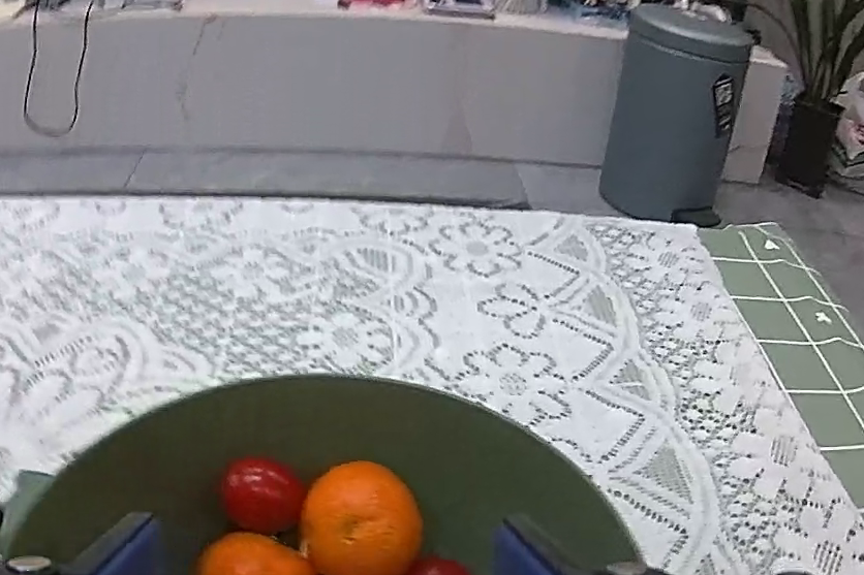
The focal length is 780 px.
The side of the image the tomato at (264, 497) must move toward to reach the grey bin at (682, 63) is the right.
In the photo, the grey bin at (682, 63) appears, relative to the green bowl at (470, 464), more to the right.
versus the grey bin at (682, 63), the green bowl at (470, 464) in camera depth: closer
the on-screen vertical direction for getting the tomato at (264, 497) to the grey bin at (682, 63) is up
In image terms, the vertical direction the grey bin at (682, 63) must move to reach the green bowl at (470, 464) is down.
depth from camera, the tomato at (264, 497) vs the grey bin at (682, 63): closer
